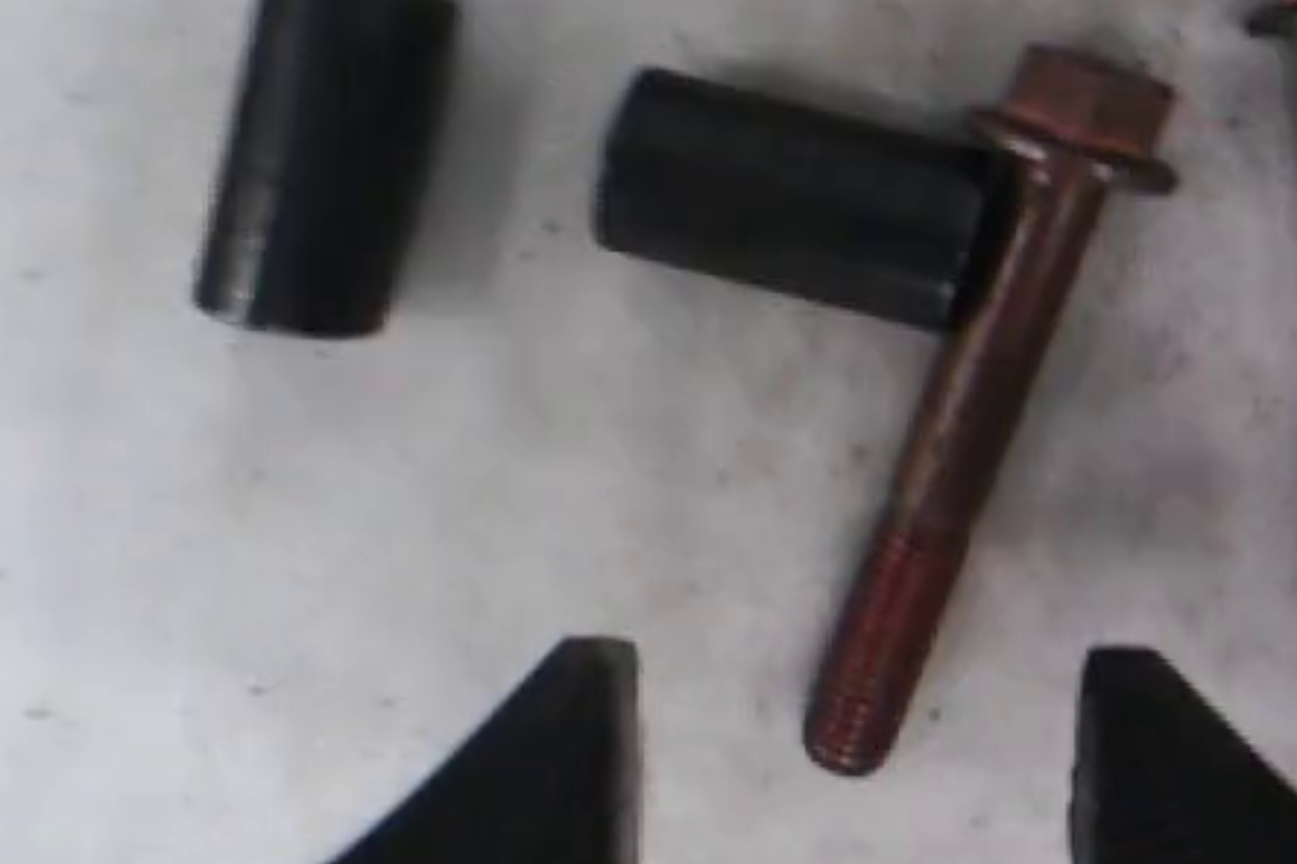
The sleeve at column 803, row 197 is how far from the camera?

Maybe 12.7 centimetres.

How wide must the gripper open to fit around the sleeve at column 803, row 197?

About 1.7 centimetres across.

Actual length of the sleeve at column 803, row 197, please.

About 3.6 centimetres, I think.

